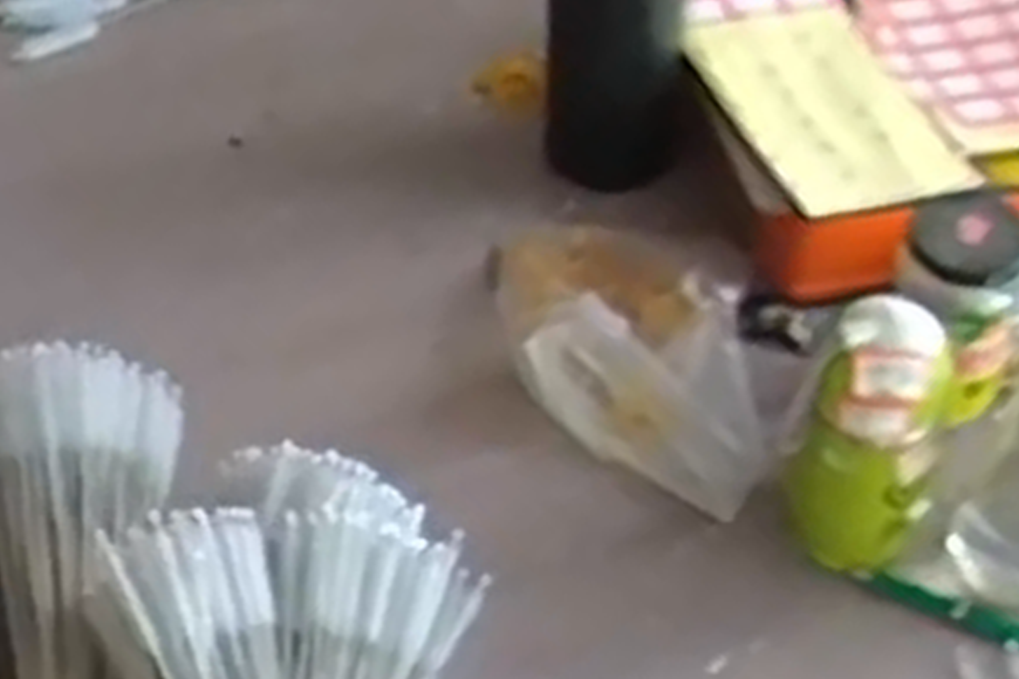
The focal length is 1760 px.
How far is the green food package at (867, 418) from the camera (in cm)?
87.2
